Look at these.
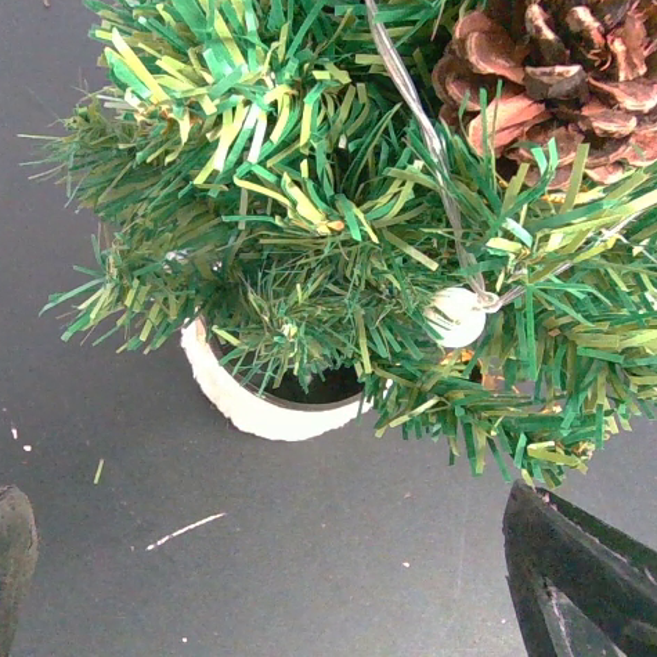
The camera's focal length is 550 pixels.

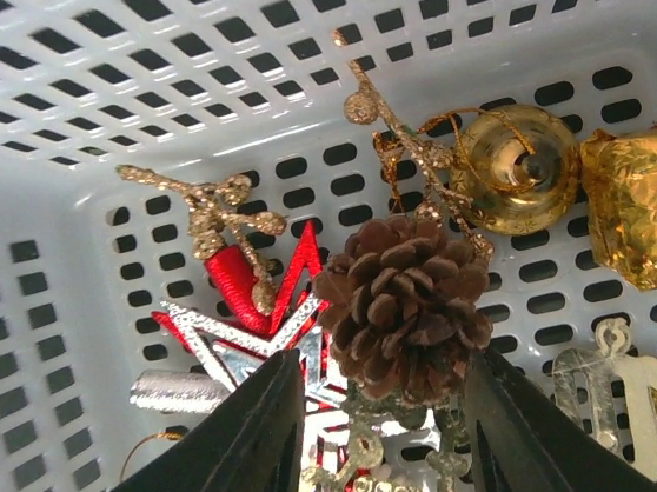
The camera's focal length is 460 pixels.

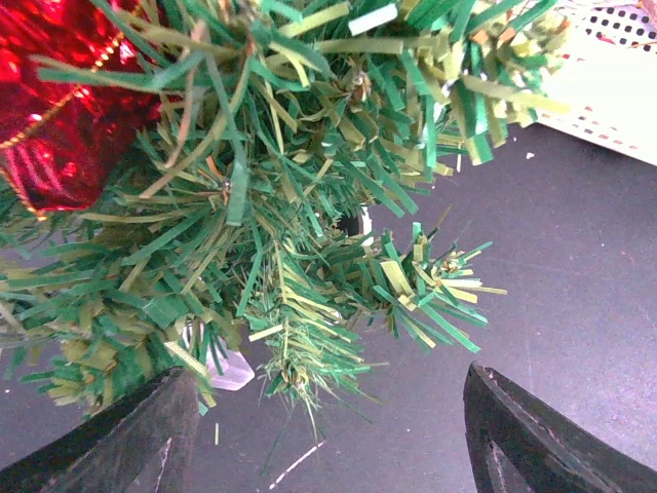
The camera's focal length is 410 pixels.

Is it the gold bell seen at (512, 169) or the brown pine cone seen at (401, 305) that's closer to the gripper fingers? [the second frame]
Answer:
the brown pine cone
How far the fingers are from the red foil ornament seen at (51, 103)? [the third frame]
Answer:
~0.078 m
